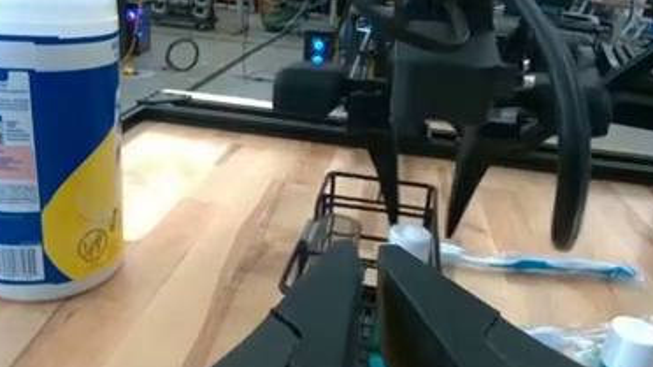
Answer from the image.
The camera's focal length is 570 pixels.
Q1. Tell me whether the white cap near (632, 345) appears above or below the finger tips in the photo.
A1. below

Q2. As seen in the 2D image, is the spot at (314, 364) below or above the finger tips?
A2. below

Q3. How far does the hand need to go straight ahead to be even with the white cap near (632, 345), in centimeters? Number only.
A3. 18.7

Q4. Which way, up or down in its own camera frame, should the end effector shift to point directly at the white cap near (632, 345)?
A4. down

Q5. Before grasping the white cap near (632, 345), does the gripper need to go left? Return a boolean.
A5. false

